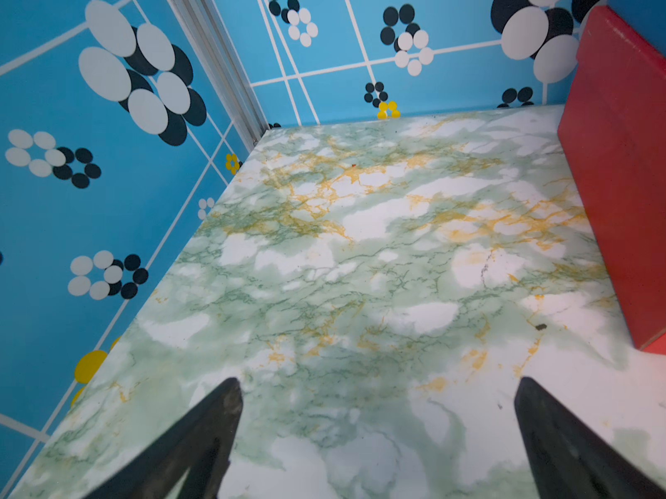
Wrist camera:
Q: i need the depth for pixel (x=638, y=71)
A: Looks like 5.9 inches.
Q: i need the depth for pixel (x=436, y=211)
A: Looks like 10.7 inches.
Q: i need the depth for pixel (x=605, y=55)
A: Looks like 7.3 inches.
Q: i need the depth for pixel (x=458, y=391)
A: Looks like 6.9 inches.
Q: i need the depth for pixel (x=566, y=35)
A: Looks like 11.9 inches.
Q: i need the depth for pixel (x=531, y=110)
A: Looks like 13.0 inches.
